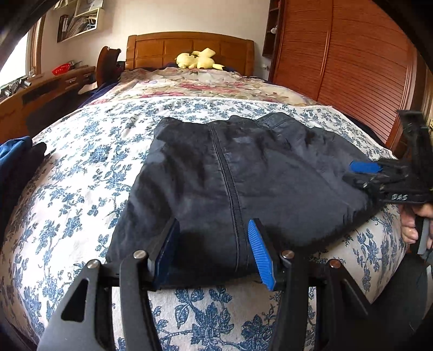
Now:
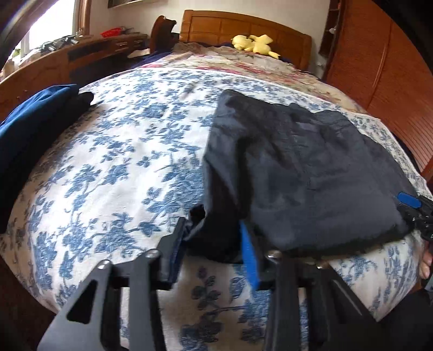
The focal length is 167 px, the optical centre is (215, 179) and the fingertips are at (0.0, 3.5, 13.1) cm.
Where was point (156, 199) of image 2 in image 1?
[105, 244]
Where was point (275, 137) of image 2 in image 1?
[206, 161]
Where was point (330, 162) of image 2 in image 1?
[264, 173]
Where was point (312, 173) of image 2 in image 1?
[241, 191]
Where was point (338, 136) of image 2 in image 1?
[279, 139]
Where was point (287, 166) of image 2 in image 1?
[214, 190]
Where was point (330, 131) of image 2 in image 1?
[271, 136]
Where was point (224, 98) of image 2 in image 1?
[158, 131]
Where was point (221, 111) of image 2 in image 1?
[153, 146]
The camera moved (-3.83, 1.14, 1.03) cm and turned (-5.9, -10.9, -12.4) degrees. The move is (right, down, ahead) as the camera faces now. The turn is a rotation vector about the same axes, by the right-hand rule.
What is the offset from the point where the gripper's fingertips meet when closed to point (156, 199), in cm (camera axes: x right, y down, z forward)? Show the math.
In image 1: (105, 244)
Lens distortion: too large to triangulate
Estimated depth ≈ 14.2 cm
Right of the camera ≈ -5.3 cm
Down from the camera ≈ 1.7 cm
From the fingertips = (right, down, depth) − fingertips = (-5.3, 1.7, 14.2) − (0.0, 3.5, 13.1) = (-5.3, -1.8, 1.1) cm
Would the fingertips close on that exact spot? no
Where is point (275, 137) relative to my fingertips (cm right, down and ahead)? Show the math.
In image 1: (206, 161)
Lens distortion: too large to triangulate
Estimated depth ≈ 18.9 cm
Right of the camera ≈ 7.4 cm
Down from the camera ≈ -5.2 cm
From the fingertips = (right, down, depth) − fingertips = (7.4, -5.2, 18.9) − (0.0, 3.5, 13.1) = (7.4, -8.7, 5.8) cm
Would the fingertips close on that exact spot? no
